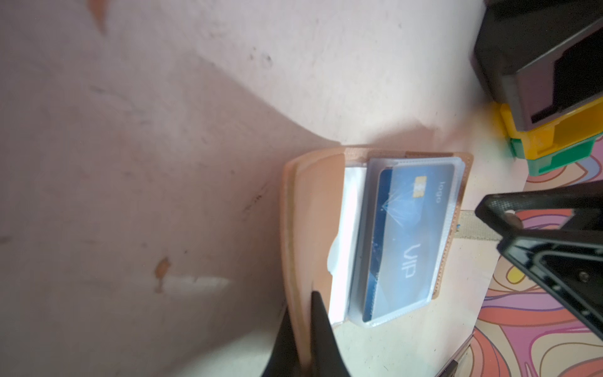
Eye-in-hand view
Input: what is distance of pixel (417, 259) to the camera
I need it in centimeters. Answer in JSON.
Output: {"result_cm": 14.0}
Input: Figure out whether the blue credit card @ (410, 235) or pixel (279, 310) is nearer the camera. Answer in JSON.
Output: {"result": "pixel (279, 310)"}
Input: Quick one: depth of pixel (353, 150)? I need it in centimeters. Answer in JSON.
Output: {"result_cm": 9.9}
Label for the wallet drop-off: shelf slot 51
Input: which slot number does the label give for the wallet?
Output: The label gives slot 51.
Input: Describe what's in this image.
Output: A wrist-camera view of a tan card holder with a blue card behind a clear cover, lying on a pale surface with dark gripper parts, a colourful swirly pattern and some black, yellow and green items at the edges.
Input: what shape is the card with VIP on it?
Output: It's a rectangle with rounded corners.
Input: If I'm looking through this camera, how far away is pixel (281, 275)? I need it in centimeters. Answer in JSON.
Output: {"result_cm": 9.4}
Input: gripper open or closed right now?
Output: Looks open
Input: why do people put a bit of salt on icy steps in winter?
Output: Salt lowers the freezing point of water, so the ice melts and the steps are less slippery.
